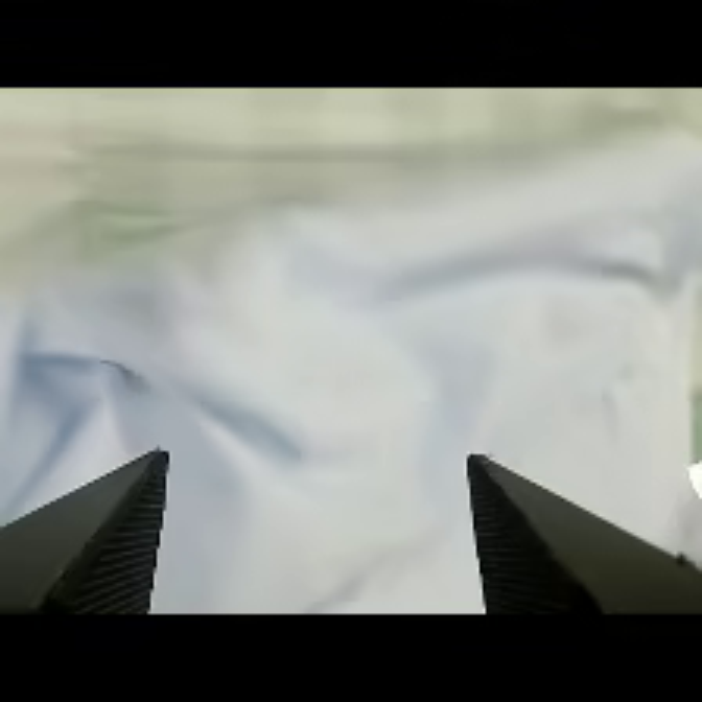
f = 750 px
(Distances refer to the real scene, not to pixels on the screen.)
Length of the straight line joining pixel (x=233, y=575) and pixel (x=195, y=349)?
My estimate is 10.1 centimetres.
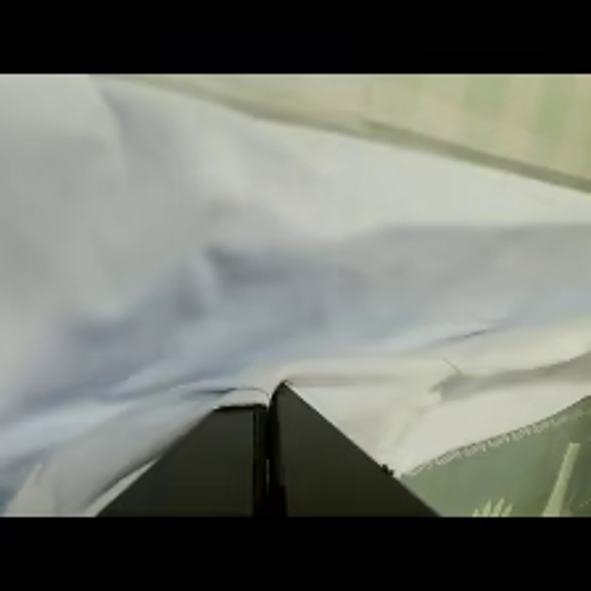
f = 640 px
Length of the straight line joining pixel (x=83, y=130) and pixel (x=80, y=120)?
My estimate is 0.4 centimetres.
